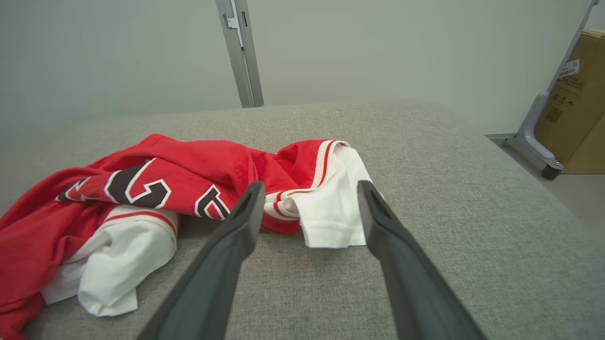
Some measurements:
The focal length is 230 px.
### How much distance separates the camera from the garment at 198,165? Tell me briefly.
From where the picture was taken, the garment at 198,165 is about 19.8 centimeters away.

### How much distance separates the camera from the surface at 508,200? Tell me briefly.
From where the picture was taken, the surface at 508,200 is about 22.9 centimeters away.

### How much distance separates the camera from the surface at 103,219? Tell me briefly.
From where the picture was taken, the surface at 103,219 is about 17.8 centimeters away.

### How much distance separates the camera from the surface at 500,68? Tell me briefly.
From where the picture was taken, the surface at 500,68 is about 67.9 centimeters away.

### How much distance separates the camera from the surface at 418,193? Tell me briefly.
From where the picture was taken, the surface at 418,193 is about 23.5 centimeters away.

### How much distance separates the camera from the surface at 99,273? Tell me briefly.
From where the picture was taken, the surface at 99,273 is about 14.9 centimeters away.

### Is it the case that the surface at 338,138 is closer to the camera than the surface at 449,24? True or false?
True

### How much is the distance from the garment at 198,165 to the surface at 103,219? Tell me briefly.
The distance from the garment at 198,165 to the surface at 103,219 is 8.3 centimeters.

